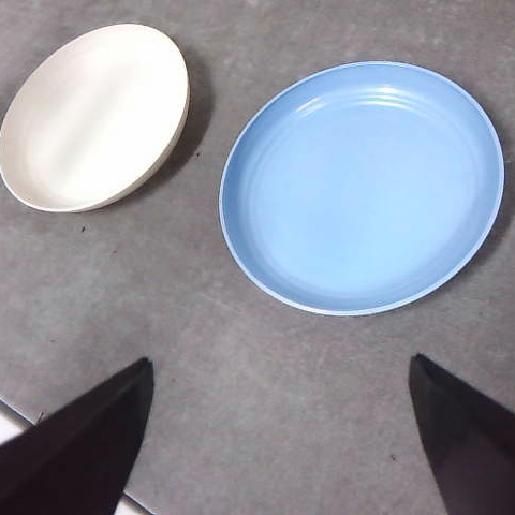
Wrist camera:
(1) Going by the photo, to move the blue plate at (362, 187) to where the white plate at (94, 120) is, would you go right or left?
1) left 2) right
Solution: 1) left
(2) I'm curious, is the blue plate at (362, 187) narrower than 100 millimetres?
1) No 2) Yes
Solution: 1) No
